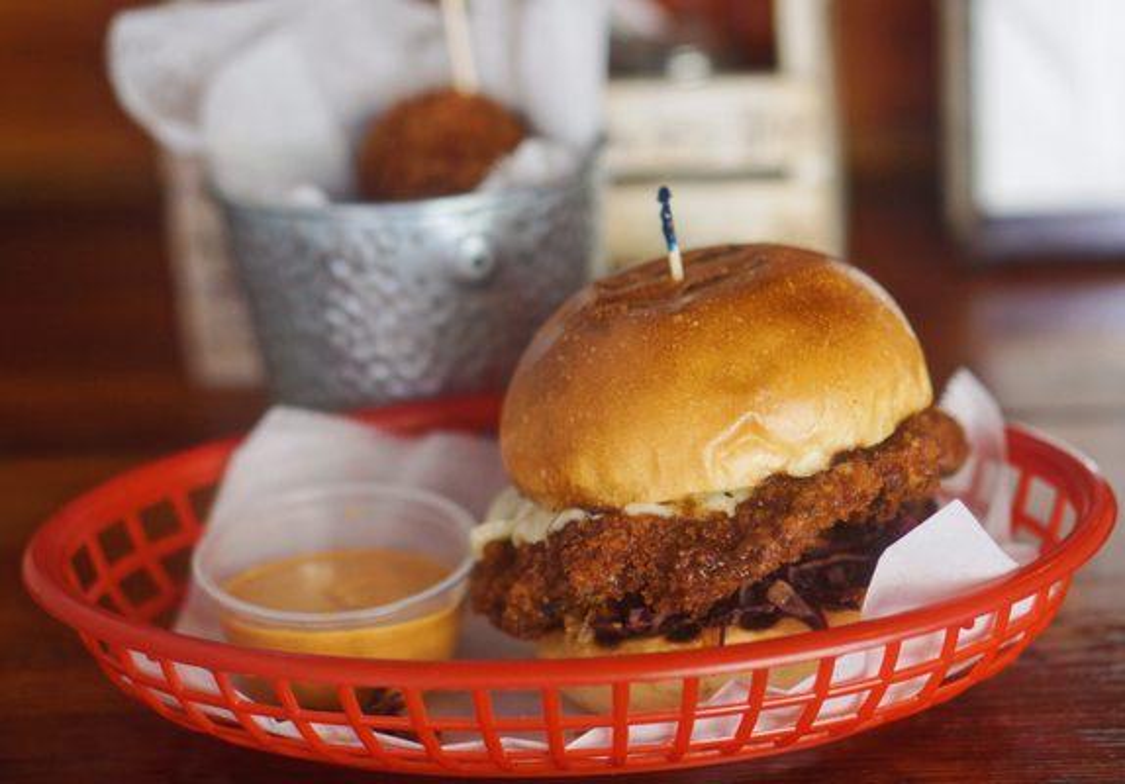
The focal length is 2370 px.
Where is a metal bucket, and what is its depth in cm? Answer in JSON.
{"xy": [408, 289], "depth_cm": 66.1}
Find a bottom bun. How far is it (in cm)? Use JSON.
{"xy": [661, 645], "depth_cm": 52.5}
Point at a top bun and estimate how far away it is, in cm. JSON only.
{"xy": [708, 379], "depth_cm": 52.8}
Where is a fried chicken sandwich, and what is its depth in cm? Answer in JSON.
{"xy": [710, 457], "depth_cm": 52.3}
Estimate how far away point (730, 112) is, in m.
0.846
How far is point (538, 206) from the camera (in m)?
0.667
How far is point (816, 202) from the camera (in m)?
0.848
